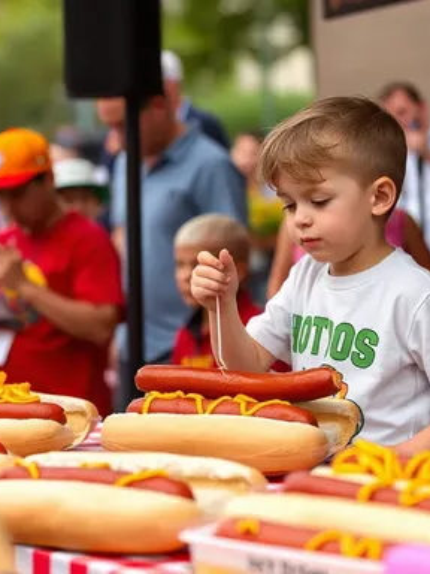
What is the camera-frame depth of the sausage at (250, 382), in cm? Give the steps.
Opposite edges: (135, 381), (341, 385)
Actual size across the view: about 35.5 cm
Size in pixels = sqrt((341 - 135)^2 + (385 - 381)^2) = 206 px
Focal length: about 1490 px
Depth = focal length * actual size / size in pixels = 1490 * 35.5 / 206 = 256.8 cm
